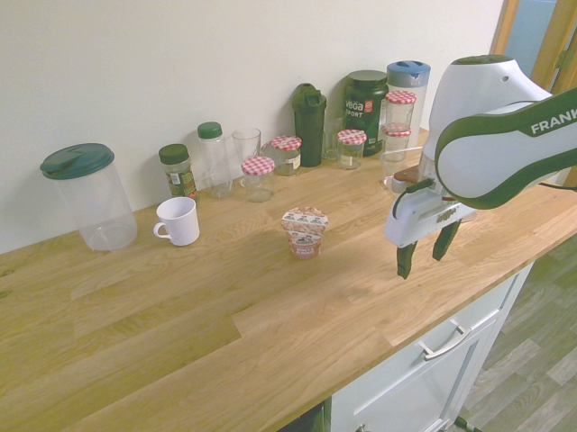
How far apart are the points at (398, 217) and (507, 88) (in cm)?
20.2
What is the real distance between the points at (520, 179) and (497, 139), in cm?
4.4
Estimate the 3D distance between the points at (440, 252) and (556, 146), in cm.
36.3
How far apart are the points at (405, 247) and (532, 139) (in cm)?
28.4
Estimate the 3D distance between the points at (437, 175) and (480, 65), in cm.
14.6
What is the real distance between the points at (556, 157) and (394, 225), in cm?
23.4
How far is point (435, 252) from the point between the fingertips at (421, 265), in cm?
4.2
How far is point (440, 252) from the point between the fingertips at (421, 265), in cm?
4.3
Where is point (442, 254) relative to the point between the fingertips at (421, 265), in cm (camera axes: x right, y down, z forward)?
3.9, -1.9, 0.4
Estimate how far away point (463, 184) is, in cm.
36.9
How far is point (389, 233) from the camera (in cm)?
53.0
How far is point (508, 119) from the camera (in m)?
0.33
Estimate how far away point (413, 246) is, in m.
0.56
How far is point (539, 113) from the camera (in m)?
0.31
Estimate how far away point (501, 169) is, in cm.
33.9
